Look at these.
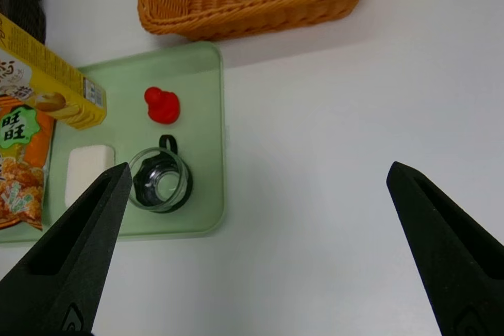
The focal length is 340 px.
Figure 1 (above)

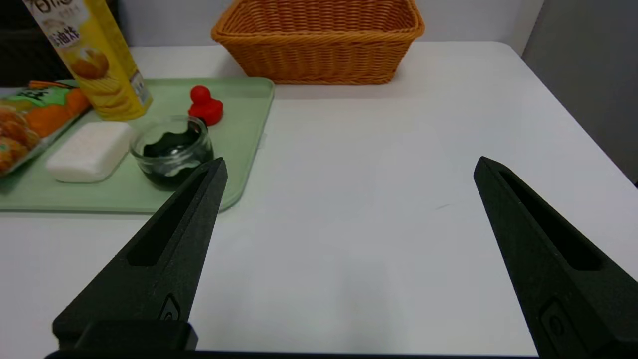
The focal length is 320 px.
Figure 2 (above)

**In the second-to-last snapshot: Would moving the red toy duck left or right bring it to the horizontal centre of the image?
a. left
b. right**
b

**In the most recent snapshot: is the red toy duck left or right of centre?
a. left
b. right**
a

